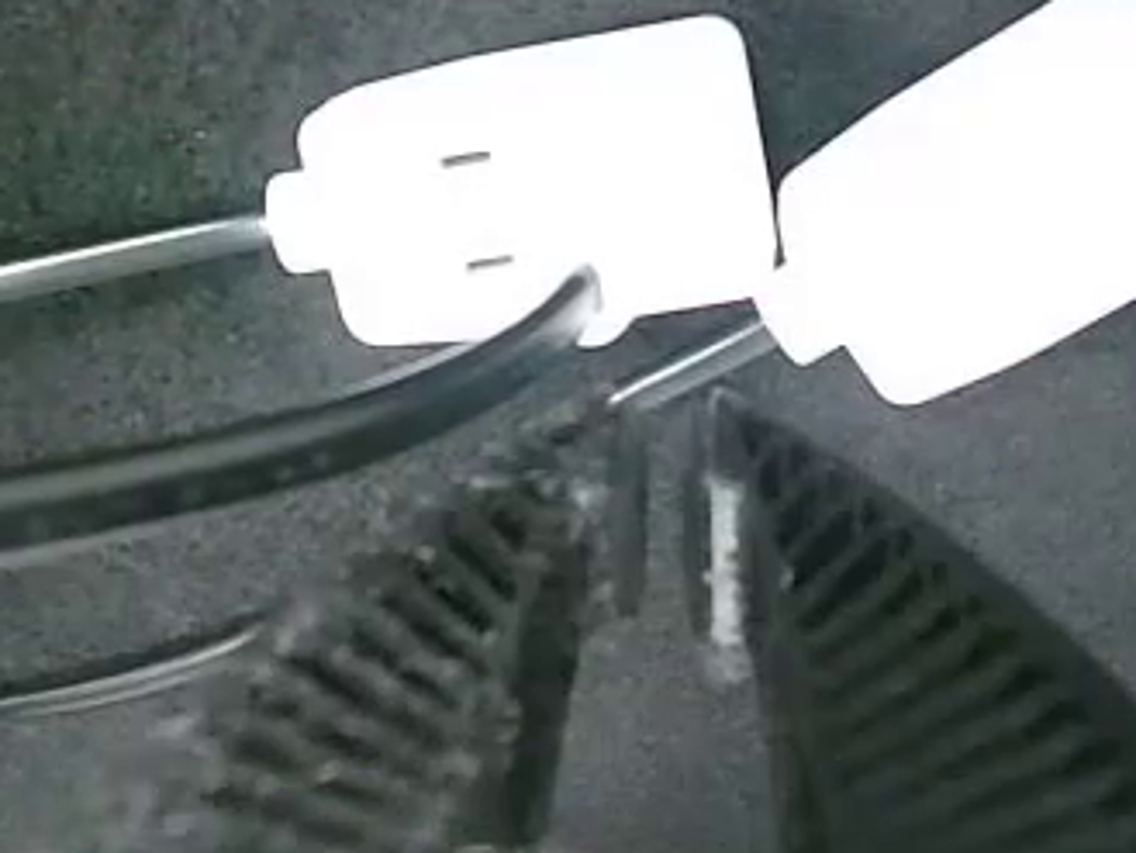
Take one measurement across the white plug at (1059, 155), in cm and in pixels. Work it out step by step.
Physical size ≈ 3.6 cm
Edges: (1036, 11), (1086, 324)
Size in the image = √((1086 - 1036)² + (324 - 11)²) = 317 px
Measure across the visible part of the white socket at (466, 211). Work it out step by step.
Physical size ≈ 5.6 cm
Edges: (274, 245), (764, 159)
Size in the image = √((764 - 274)² + (245 - 159)²) = 497 px
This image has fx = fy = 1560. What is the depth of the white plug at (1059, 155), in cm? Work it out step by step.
Distance = focal length × physical size / size in the image = 1560 × 3.6 / 317 = 17.7 cm
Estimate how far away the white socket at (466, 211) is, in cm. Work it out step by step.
Distance = focal length × physical size / size in the image = 1560 × 5.6 / 497 = 17.6 cm
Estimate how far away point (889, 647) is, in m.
0.105
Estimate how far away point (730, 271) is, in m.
0.173
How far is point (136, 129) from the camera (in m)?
0.186
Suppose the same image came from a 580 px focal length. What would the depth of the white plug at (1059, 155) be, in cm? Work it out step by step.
Distance = focal length × physical size / size in the image = 580 × 3.6 / 317 = 6.6 cm
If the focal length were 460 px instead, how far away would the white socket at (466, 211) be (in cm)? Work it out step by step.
Distance = focal length × physical size / size in the image = 460 × 5.6 / 497 = 5.2 cm
